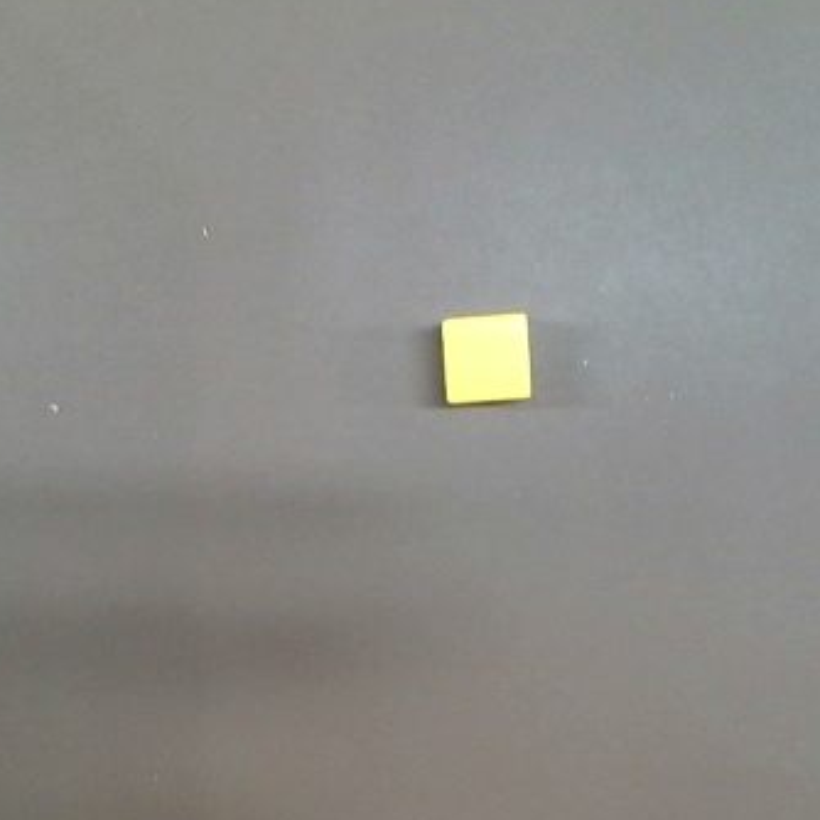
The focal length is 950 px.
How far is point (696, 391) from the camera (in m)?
0.60
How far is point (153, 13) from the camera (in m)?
0.58
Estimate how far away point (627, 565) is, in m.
0.62
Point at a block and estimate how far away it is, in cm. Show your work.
Location: (489, 357)
Edge pixels: (483, 316), (489, 404)
Size in the image = √((489 - 483)² + (404 - 316)²) = 88 px
Physical size ≈ 5.2 cm
Distance from the camera = focal length · physical size / size in the image = 950 · 5.2 / 88 = 56.1 cm
